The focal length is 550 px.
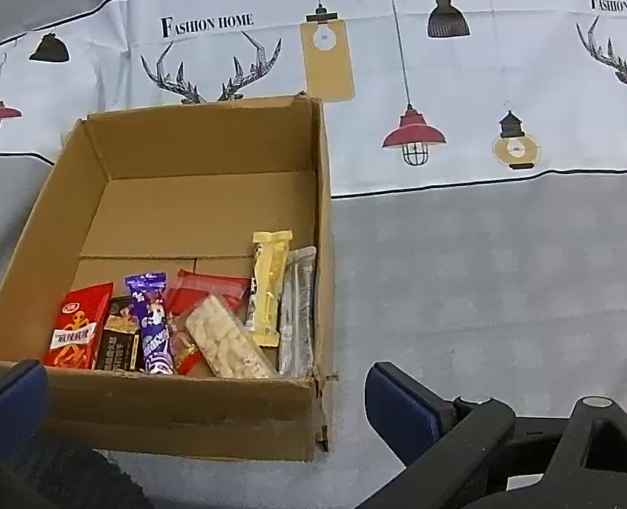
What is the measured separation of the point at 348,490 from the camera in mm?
435

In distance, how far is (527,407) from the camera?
46.3 centimetres

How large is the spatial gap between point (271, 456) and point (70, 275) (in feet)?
0.963

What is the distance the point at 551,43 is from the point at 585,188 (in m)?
0.204

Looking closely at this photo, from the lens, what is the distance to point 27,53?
0.659 metres

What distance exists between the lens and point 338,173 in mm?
677

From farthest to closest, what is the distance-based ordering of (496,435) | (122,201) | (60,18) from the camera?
1. (60,18)
2. (122,201)
3. (496,435)

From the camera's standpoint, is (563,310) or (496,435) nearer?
(496,435)

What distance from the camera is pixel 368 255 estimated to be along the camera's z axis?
0.602 metres

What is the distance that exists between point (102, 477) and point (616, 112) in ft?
2.453

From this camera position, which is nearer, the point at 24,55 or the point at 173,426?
the point at 173,426

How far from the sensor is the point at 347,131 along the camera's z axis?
2.244 feet

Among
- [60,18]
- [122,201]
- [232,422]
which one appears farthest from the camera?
[60,18]

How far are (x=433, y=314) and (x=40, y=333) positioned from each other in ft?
1.270

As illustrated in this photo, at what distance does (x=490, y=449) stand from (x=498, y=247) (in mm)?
538

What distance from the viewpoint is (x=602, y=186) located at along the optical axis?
0.628 meters

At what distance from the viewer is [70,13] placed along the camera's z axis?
71.0 centimetres

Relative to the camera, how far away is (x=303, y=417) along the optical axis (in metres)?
0.400

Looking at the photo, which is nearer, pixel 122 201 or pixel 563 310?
pixel 563 310

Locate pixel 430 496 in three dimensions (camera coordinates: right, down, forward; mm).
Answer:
(17, 32, 68)

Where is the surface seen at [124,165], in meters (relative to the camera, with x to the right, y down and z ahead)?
(-0.229, -0.109, 0.644)

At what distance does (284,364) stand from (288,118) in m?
0.272

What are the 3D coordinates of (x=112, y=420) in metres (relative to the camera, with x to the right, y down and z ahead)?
(-0.163, 0.140, 0.425)
